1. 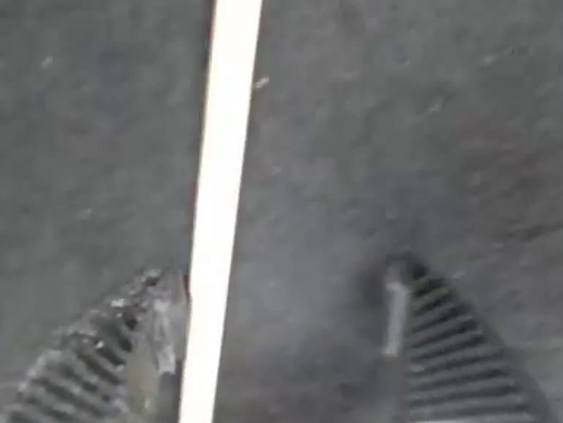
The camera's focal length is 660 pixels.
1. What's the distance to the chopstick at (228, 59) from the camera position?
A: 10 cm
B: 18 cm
A
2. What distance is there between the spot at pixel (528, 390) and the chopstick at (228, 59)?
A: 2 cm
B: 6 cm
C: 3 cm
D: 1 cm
B
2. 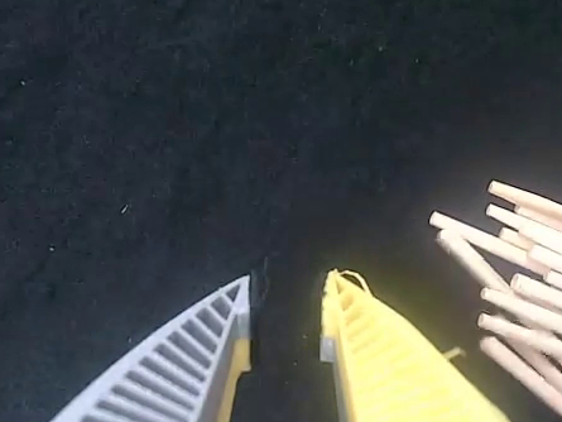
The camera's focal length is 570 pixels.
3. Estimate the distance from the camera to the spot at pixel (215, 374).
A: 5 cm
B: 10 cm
B
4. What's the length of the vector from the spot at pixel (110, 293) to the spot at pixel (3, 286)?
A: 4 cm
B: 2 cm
A
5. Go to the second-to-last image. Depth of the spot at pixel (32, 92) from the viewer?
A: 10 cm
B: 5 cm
A
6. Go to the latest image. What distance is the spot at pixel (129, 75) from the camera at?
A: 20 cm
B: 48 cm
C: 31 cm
A
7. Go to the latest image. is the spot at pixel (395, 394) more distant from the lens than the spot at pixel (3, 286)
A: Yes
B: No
B
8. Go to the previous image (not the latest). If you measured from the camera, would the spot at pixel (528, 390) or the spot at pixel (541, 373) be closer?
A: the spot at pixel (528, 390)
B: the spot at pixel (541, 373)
A
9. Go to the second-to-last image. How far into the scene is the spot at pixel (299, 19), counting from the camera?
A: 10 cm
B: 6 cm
A
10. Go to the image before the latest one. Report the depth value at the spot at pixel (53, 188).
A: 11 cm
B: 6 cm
A
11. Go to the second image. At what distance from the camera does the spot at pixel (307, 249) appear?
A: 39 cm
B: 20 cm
B
